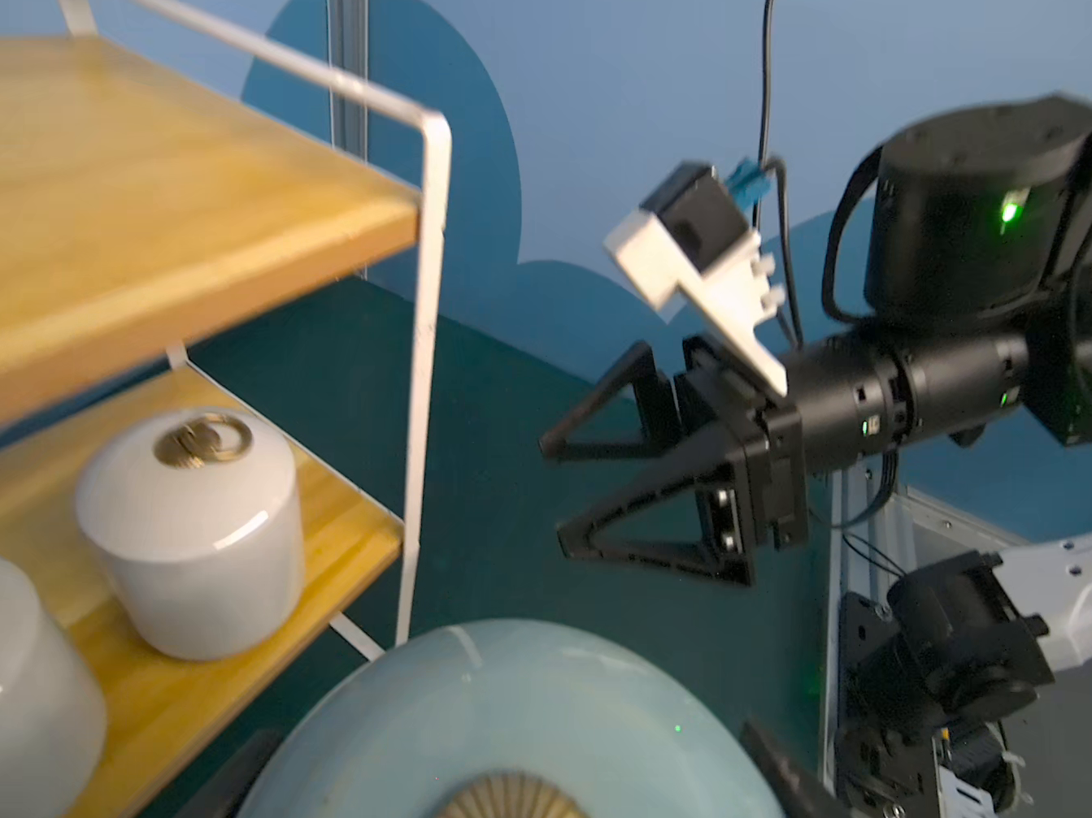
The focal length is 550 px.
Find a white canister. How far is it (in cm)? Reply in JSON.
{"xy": [189, 498], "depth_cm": 19.1}
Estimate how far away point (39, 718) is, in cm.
15.5
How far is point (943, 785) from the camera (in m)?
0.412
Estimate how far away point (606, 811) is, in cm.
6.2
